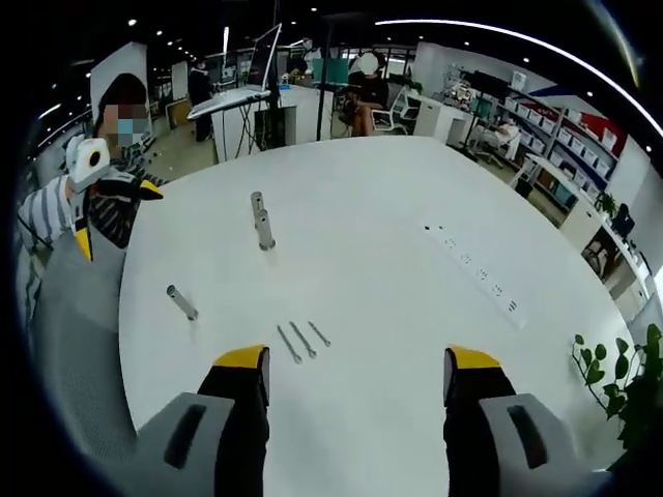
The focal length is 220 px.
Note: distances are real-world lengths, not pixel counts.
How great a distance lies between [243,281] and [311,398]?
0.181 metres

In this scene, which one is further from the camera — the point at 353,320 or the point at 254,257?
the point at 254,257

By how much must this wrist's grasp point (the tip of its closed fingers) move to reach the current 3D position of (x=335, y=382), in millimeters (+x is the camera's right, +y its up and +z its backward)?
(-16, -79, -85)

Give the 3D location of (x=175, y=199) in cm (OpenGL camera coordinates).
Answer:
(-41.2, 13.1, -40.0)

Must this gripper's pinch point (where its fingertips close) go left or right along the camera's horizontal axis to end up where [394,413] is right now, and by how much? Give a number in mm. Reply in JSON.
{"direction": "right", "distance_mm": 48}

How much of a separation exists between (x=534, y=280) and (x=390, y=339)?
36.8 centimetres

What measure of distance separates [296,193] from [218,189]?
0.194m

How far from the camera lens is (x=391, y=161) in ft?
1.994

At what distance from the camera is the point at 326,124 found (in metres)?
1.926

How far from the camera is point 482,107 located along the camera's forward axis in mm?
2541

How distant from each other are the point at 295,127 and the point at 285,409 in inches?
85.60

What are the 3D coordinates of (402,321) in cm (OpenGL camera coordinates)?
(7.3, -8.8, -27.0)

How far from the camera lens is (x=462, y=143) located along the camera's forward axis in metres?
3.136

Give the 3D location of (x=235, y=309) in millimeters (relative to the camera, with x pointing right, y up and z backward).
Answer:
(-144, -72, -254)

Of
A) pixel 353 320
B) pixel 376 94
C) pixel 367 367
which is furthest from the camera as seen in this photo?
pixel 376 94

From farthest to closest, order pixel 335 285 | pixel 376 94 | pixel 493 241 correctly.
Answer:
pixel 376 94 > pixel 493 241 > pixel 335 285

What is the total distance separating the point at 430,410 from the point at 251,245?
0.343 m

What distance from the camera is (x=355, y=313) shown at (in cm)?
27.2

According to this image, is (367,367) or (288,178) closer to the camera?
(367,367)

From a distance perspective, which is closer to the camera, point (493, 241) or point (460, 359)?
point (460, 359)

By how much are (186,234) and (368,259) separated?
0.334 meters

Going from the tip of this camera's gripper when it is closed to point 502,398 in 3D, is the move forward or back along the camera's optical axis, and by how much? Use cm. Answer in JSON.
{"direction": "back", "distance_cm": 7.2}

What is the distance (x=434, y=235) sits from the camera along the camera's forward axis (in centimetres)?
39.3

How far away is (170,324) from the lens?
21.7 centimetres

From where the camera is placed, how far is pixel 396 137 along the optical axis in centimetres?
80.0

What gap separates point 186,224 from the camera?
34.8 centimetres

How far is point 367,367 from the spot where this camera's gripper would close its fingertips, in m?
0.123
